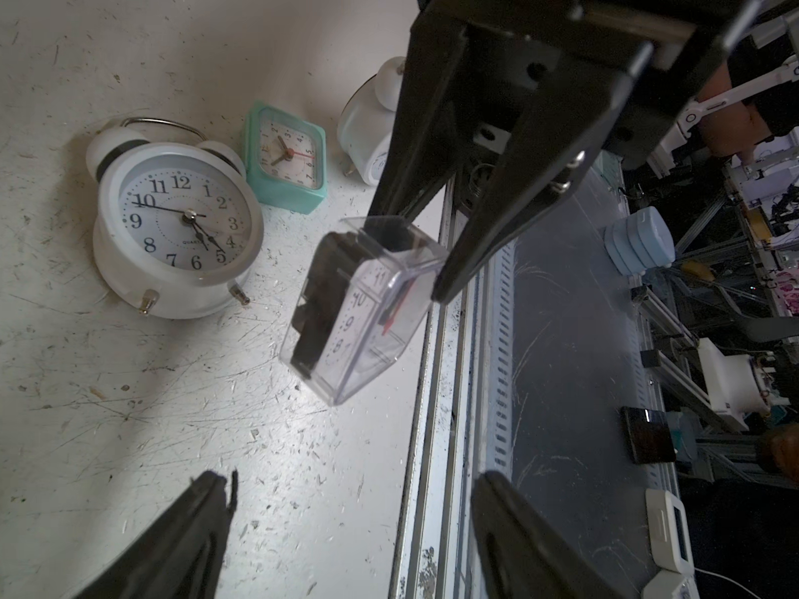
- I'm aiming for the teal square clock seen at 287,160: left or right from here? Answer in JSON.
- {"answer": "left"}
- Along the tool's up/down axis, how far is the teal square clock seen at 287,160 from the gripper's pointing line? In cm, please. Answer in JSON. Positive means up.
- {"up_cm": 6.2}
- Determine if the end effector, advanced 30 cm along its pointing direction, would still be short of the teal square clock seen at 287,160. Answer in JSON.
- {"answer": false}
